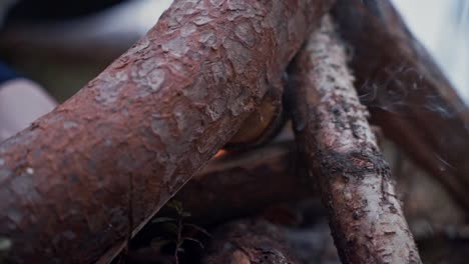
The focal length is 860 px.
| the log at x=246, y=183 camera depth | 1.11m |
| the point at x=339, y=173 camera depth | 0.95m |
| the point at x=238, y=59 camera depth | 0.91m |
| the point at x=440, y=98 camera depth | 1.19m |
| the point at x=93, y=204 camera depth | 0.83m |
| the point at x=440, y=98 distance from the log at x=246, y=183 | 0.30m |
